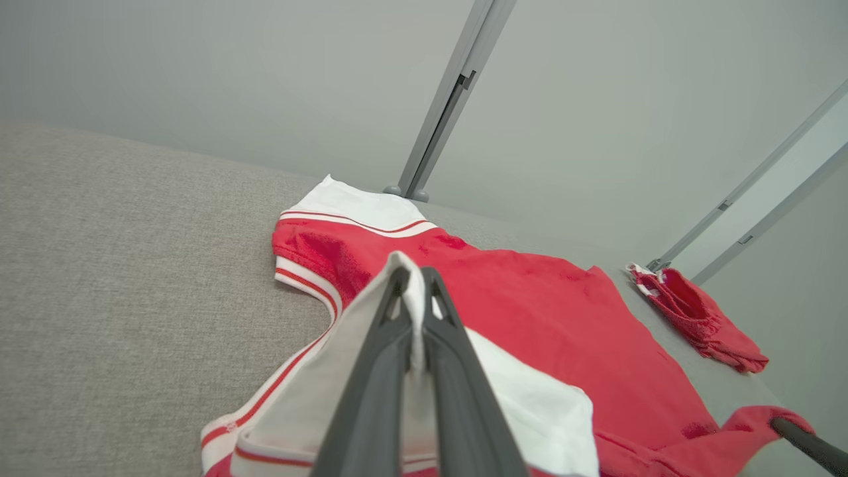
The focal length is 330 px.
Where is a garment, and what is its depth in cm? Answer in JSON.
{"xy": [546, 309], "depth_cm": 30.7}
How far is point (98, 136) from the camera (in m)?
0.288
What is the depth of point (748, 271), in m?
0.902
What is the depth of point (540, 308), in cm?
30.2
